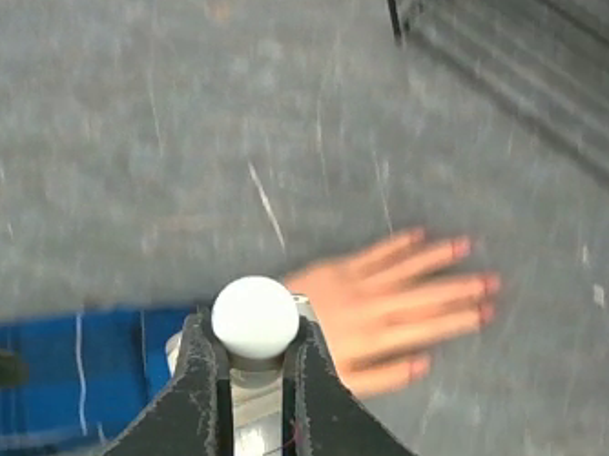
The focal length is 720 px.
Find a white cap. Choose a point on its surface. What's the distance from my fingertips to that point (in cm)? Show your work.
Where the fingertips would meet: pixel (264, 333), depth ~ 14.9 cm
White cap: pixel (254, 309), depth ~ 13.0 cm
Forward = object depth - fingertip depth = 13.0 - 14.9 = -1.9 cm
Right of the fingertips ~ -0.2 cm
Down from the fingertips ~ -0.7 cm
Distance = sqrt(forward**2 + right**2 + down**2) = sqrt((-1.9)**2 + (-0.2)**2 + (-0.7)**2) = 2.0 cm
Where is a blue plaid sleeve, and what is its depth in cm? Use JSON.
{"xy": [97, 363], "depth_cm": 48.2}
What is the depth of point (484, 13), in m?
0.51
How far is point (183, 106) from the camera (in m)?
0.56
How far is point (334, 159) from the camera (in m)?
0.52
